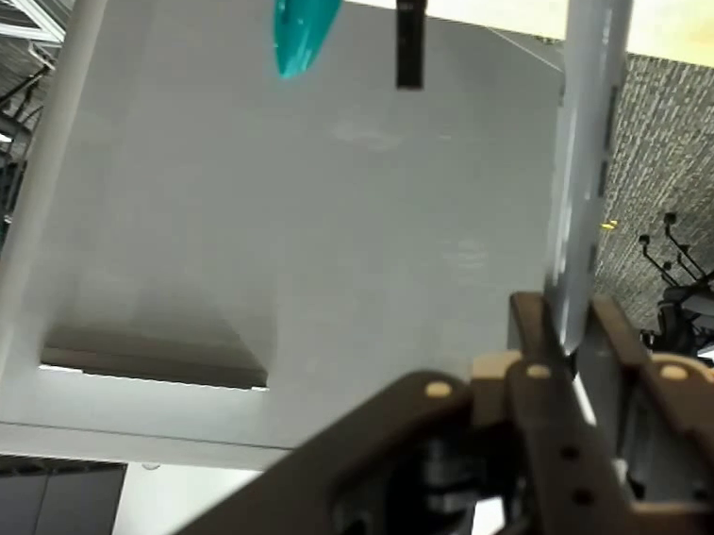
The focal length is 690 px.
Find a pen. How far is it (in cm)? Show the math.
Location: (571, 222)
Edges: (555, 136), (612, 140)
Size in the image = sqrt((612 - 555)^2 + (140 - 136)^2) = 57 px
Actual size ≈ 1.1 cm
Depth = focal length * actual size / size in the image = 690 * 1.1 / 57 = 13.3 cm
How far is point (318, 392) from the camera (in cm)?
136.6
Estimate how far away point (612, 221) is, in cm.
375.6
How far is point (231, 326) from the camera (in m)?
1.283
